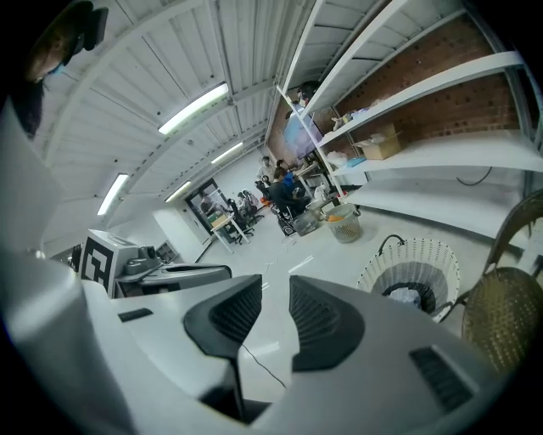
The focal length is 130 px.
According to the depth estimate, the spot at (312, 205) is 2.16 meters from the camera.
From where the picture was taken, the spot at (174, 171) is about 3.31 meters away.
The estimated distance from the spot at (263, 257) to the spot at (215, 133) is 3.46 meters.
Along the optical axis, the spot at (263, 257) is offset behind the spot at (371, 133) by 0.74 meters.
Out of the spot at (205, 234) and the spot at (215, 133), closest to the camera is the spot at (215, 133).
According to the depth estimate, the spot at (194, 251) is 4.42 meters from the camera.
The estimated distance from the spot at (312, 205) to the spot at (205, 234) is 5.24 meters.
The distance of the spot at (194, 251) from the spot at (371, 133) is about 5.94 meters.
